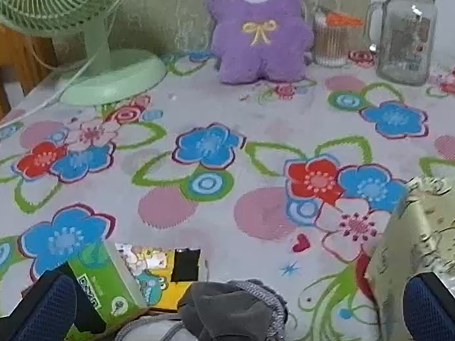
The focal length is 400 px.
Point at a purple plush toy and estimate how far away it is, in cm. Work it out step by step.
Location: (261, 33)
Opposite edges: (213, 17), (302, 8)
Size in the image = sqrt((302 - 213)**2 + (17 - 8)**2) = 89 px
Real size ~ 12.4 cm
Depth = focal length * real size / size in the image = 400 * 12.4 / 89 = 55.7 cm
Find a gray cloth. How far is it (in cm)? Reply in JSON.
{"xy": [236, 319], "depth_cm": 20.0}
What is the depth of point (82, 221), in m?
0.336
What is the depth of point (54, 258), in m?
0.299
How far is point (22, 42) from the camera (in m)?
0.616
